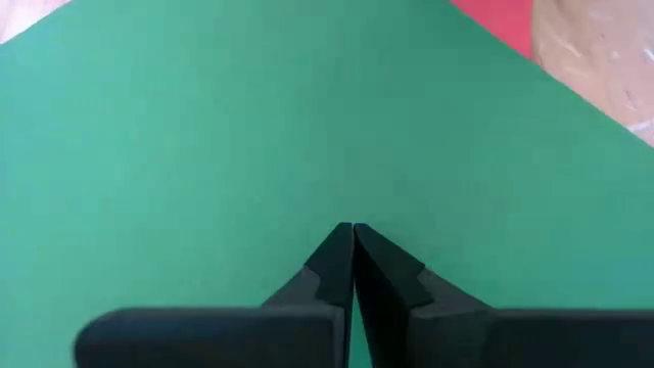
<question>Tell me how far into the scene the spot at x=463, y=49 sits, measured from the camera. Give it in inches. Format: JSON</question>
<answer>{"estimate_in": 5.1}</answer>
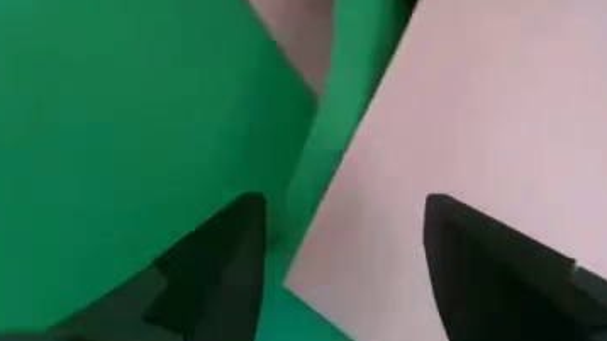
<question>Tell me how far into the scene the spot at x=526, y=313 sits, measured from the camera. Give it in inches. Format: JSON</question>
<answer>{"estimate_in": 2.8}</answer>
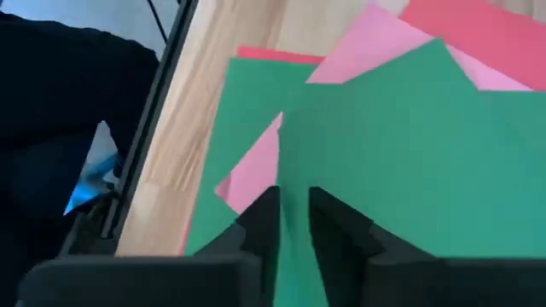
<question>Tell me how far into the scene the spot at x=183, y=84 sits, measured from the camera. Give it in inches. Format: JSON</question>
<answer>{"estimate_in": 10.8}</answer>
